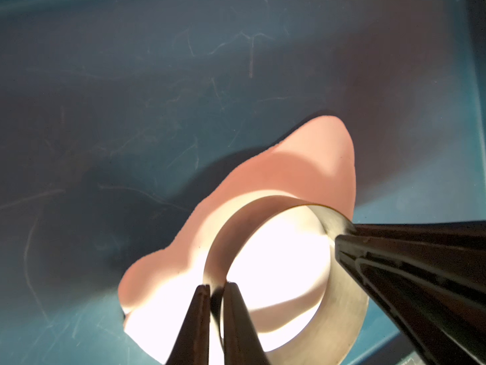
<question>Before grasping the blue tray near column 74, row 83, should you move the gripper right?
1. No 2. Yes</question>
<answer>1.</answer>
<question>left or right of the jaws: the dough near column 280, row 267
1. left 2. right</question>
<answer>2.</answer>
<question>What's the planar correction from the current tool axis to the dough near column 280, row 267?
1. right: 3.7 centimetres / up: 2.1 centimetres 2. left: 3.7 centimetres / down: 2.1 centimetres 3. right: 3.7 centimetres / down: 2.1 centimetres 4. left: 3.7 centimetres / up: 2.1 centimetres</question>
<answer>3.</answer>
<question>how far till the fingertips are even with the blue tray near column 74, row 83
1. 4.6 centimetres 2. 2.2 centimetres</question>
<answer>1.</answer>
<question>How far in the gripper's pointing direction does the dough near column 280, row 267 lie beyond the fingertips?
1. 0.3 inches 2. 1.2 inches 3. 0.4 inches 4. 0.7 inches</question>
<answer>2.</answer>
